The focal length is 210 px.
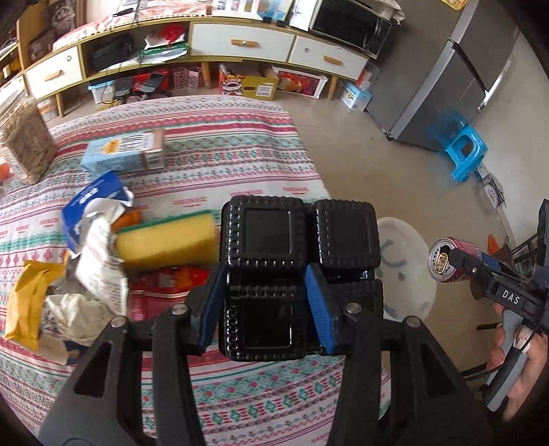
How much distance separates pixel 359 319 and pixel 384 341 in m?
0.015

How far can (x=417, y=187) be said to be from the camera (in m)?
0.954

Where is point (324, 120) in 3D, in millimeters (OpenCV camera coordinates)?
(313, -504, 1013)

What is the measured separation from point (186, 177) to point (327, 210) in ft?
0.641

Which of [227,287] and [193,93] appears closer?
[227,287]

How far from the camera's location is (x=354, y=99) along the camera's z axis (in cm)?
114.9

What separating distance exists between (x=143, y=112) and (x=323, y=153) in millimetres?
734

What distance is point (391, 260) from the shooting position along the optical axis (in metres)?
0.380

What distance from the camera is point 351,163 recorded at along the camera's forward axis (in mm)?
878

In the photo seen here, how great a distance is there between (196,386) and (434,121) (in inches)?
64.68

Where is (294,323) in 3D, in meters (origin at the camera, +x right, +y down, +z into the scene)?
(0.016, 0.059, 0.105)

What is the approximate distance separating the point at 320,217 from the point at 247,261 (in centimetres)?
5.2

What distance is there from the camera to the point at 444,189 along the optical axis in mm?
1066

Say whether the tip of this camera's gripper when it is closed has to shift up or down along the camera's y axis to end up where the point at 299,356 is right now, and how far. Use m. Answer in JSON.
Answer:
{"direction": "down", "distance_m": 0.045}

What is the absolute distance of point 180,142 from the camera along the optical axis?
28.4 centimetres

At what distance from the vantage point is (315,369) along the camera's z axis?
171mm

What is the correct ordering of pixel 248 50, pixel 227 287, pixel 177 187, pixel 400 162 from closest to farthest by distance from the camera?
pixel 227 287 → pixel 177 187 → pixel 248 50 → pixel 400 162

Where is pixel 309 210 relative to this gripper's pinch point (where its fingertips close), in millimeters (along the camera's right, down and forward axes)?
(28, -38, 2)

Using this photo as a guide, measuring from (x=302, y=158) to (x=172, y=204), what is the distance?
213 millimetres

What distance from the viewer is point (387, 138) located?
3.682 feet

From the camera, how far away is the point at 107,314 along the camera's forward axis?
126mm

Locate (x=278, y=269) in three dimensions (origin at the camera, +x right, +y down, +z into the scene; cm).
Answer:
(0.7, 2.9, 11.3)

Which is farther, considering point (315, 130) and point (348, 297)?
point (315, 130)

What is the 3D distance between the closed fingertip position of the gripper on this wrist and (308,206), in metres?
0.050

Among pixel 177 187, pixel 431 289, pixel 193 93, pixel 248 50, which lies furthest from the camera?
pixel 193 93

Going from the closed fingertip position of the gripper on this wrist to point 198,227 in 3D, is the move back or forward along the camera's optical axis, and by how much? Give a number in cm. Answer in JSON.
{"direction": "forward", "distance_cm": 3.2}

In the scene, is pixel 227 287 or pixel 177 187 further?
pixel 177 187
